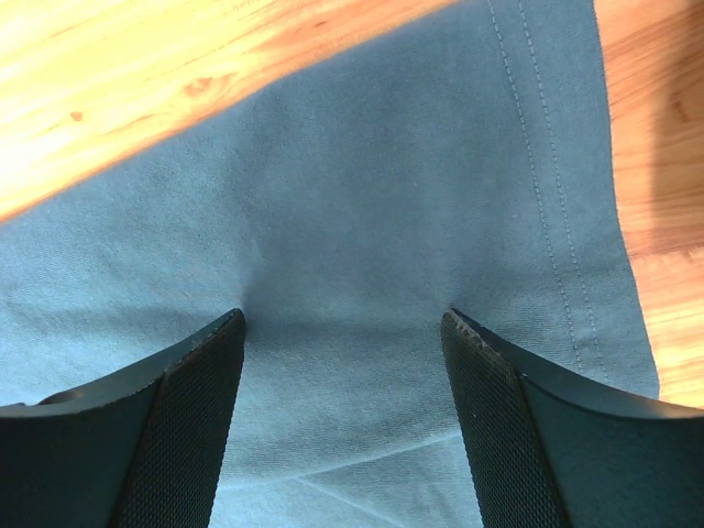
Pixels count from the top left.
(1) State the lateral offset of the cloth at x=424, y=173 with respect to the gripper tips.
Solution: 1.0 inches to the right
